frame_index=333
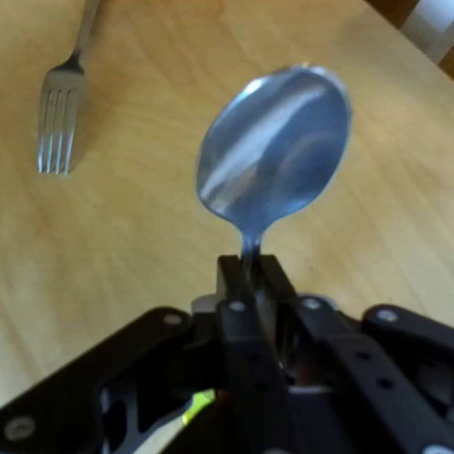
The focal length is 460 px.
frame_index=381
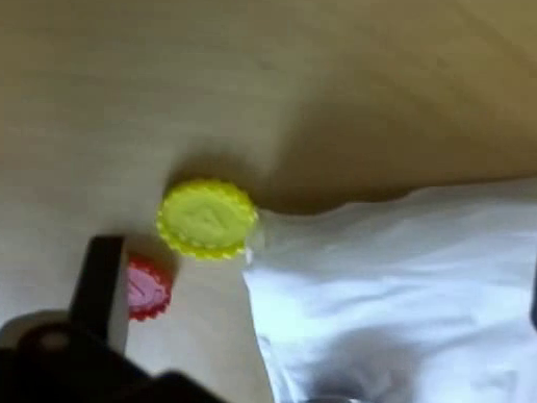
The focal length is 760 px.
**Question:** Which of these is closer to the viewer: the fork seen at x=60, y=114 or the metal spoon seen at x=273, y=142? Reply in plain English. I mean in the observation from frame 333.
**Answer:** That would be the metal spoon.

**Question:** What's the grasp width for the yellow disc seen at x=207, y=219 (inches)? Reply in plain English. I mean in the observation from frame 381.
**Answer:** Looks like 1.3 inches.

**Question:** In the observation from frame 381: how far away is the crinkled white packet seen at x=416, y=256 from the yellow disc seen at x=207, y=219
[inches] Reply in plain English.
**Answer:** It comes to 2.7 inches.

